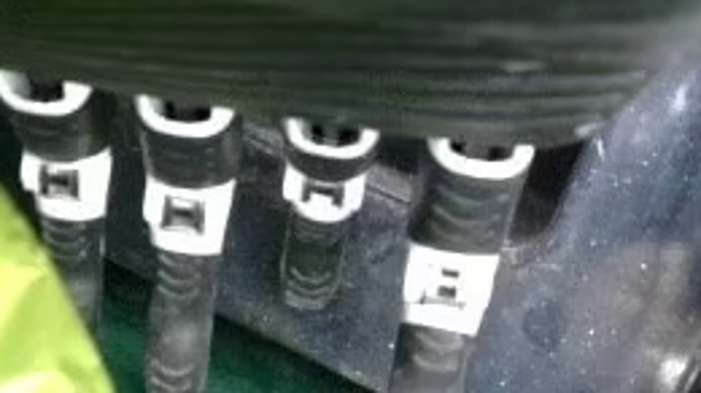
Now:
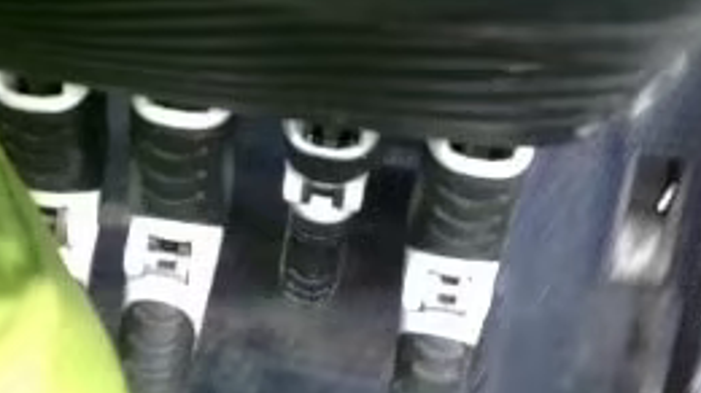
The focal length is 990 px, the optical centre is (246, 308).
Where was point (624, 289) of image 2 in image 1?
out of view
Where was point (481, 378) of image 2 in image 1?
[557, 238]
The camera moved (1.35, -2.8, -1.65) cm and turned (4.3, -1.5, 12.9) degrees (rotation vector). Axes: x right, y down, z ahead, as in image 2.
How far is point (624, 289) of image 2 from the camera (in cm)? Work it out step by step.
Same point in image 1: out of view, so can't triangulate
Depth ≈ 18.8 cm
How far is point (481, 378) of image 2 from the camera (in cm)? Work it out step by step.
Same point in image 1: (557, 238)
Lens distortion: too large to triangulate
Depth ≈ 20.2 cm
